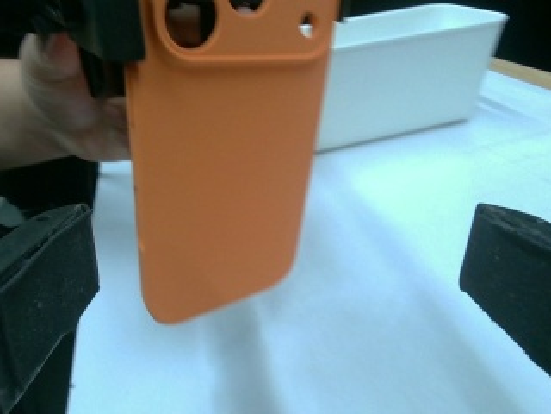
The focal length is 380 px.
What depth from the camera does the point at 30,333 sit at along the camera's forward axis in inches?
2.46

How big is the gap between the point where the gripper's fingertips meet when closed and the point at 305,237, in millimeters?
150

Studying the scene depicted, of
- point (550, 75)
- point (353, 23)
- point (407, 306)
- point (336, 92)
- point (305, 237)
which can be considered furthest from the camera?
point (550, 75)

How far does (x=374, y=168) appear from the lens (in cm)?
32.7

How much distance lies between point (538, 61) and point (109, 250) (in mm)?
1647

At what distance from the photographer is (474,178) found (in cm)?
30.5

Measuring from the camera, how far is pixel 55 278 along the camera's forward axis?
7.1cm

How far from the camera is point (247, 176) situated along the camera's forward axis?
5.32 inches

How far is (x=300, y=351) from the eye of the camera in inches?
7.51

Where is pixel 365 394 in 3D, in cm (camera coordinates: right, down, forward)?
(4.0, 8.4, 17.2)

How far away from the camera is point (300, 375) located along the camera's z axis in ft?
0.592

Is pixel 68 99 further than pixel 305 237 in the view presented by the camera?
No

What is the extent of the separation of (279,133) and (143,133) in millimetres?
49

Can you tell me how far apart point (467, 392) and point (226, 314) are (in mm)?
121

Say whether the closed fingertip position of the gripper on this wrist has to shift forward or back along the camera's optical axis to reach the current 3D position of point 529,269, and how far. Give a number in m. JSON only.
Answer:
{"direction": "back", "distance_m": 0.034}

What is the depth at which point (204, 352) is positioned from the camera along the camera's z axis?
0.632 feet

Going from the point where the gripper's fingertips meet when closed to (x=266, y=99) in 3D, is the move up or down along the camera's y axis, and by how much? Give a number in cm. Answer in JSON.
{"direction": "up", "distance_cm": 4.2}

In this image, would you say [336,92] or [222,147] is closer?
[222,147]

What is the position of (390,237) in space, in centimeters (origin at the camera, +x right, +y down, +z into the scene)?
(7.6, 2.0, 25.5)

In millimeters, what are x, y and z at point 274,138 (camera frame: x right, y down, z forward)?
(-1, -24, 135)

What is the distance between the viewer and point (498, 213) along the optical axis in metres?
0.088

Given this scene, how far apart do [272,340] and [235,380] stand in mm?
28

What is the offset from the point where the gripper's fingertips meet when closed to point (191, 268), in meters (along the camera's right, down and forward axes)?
(-0.032, 0.016, 0.026)

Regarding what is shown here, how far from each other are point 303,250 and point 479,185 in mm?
152

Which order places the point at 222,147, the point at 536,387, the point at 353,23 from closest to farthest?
the point at 222,147, the point at 536,387, the point at 353,23

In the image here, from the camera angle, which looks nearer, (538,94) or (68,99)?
(68,99)

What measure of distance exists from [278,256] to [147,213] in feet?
0.211
